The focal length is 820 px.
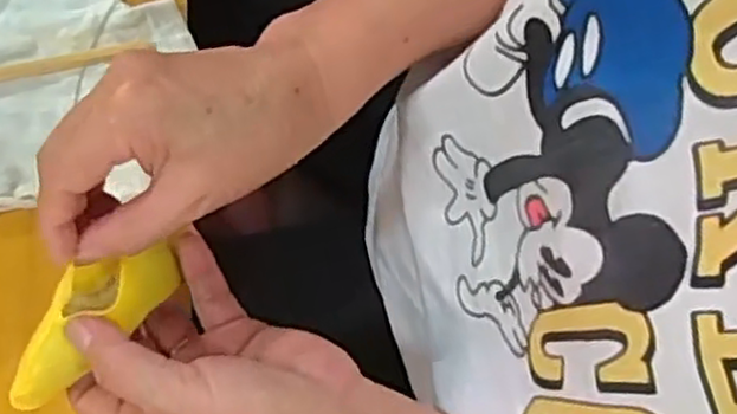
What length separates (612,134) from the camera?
26.3 cm

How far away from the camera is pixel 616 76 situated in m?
0.26

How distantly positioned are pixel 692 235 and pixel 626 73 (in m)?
0.05

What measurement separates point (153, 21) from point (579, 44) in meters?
0.24

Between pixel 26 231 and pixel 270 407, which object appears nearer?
pixel 270 407

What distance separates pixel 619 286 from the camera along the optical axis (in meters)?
0.26

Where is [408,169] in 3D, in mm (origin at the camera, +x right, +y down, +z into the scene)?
(17, -17, 390)

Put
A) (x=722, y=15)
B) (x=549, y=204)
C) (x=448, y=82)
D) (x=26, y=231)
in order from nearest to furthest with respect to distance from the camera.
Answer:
1. (x=722, y=15)
2. (x=549, y=204)
3. (x=448, y=82)
4. (x=26, y=231)

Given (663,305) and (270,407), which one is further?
(270,407)

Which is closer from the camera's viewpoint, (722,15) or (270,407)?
(722,15)

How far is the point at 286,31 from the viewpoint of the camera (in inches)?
13.81

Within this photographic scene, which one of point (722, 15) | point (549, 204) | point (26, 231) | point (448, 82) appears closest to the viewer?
point (722, 15)

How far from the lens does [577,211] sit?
0.28 meters

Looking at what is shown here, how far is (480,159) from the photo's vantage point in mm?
340

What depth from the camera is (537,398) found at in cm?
29.5

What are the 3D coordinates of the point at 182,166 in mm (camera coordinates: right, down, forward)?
(-72, -16, 311)

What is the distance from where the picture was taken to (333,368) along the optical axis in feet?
1.09

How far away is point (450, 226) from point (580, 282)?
0.327 feet

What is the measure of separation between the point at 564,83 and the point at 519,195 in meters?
0.05

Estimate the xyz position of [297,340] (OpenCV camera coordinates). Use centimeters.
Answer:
(-3.1, 5.6, 34.9)

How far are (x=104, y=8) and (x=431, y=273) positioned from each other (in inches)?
8.45

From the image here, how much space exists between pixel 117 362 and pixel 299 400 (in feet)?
0.23

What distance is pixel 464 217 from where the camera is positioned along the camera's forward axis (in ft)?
1.18
